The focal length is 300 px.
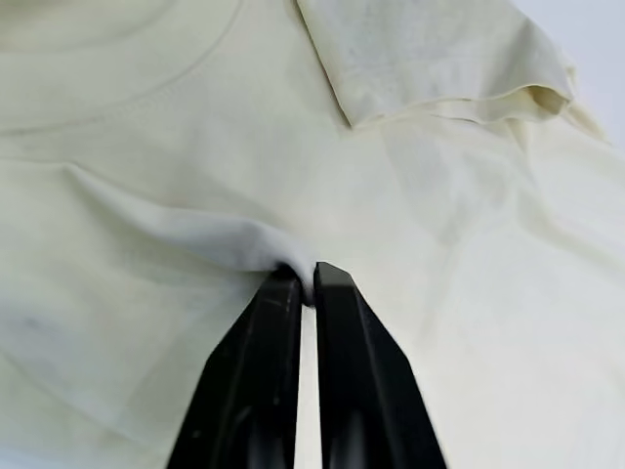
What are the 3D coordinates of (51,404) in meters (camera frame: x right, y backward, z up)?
(-0.068, -0.076, -0.040)

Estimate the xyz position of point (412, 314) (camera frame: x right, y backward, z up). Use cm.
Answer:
(4.6, -13.5, -2.9)

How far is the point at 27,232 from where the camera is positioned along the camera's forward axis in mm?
75

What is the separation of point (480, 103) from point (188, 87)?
131 mm

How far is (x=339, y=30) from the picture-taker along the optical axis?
115mm

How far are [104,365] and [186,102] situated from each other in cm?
8.1

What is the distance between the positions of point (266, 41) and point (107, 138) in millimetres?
64

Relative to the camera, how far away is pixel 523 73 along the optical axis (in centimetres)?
13.7

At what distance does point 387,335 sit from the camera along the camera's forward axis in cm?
6.7

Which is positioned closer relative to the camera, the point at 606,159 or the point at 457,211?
the point at 457,211

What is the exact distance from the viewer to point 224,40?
100mm

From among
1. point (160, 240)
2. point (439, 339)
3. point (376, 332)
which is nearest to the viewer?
point (376, 332)

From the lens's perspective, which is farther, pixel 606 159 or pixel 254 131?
pixel 606 159

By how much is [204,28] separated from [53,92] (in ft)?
0.161

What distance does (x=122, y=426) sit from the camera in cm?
8.3

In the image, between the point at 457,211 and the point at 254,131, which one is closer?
the point at 254,131

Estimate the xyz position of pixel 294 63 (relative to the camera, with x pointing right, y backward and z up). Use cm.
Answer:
(-0.6, -11.1, 7.0)

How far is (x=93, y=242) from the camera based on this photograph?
81 millimetres

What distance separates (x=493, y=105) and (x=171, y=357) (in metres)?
0.177

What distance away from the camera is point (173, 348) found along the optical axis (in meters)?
0.088

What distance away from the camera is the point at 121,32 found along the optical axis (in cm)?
8.6

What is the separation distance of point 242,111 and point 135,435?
0.105 m

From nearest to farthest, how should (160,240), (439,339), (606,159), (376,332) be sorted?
(376,332), (160,240), (439,339), (606,159)
